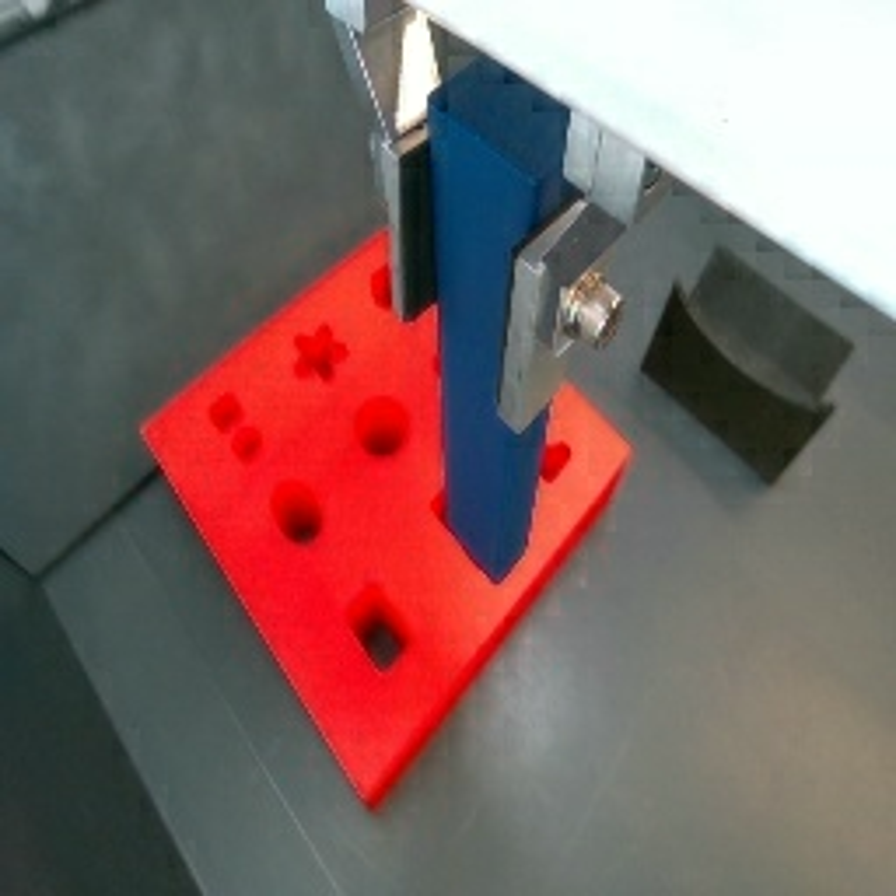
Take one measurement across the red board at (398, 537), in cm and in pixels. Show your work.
Actual span ≈ 23.8 cm
Edge pixels: (202, 378), (508, 627)
Apparent span = sqrt((508 - 202)^2 + (627 - 378)^2) = 395 px
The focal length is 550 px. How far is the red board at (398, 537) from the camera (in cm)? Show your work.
Depth = focal length * actual span / apparent span = 550 * 23.8 / 395 = 33.1 cm
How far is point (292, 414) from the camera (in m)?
0.364
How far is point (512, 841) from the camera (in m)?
0.311
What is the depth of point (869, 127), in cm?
6.0
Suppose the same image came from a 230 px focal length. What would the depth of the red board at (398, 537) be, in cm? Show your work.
Depth = focal length * actual span / apparent span = 230 * 23.8 / 395 = 13.9 cm
